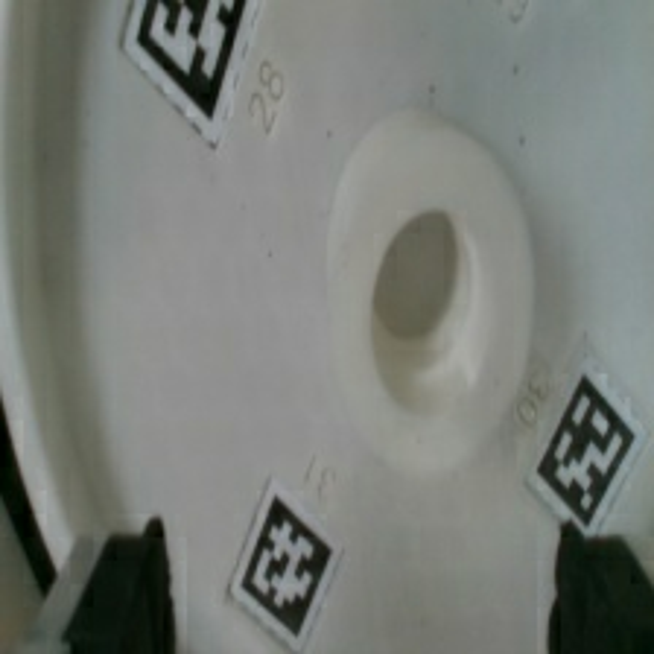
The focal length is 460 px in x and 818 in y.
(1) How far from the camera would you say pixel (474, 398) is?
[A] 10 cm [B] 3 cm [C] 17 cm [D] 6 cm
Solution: [A] 10 cm
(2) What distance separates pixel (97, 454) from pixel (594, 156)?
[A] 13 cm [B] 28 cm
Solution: [A] 13 cm
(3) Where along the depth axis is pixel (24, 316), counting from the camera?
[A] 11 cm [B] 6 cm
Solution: [A] 11 cm
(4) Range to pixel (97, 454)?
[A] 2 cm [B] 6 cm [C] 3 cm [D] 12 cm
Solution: [D] 12 cm
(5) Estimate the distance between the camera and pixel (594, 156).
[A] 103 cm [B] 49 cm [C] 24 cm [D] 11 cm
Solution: [D] 11 cm
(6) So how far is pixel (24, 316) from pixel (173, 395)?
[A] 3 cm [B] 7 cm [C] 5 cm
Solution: [A] 3 cm
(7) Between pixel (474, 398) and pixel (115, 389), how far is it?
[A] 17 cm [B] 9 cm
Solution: [B] 9 cm
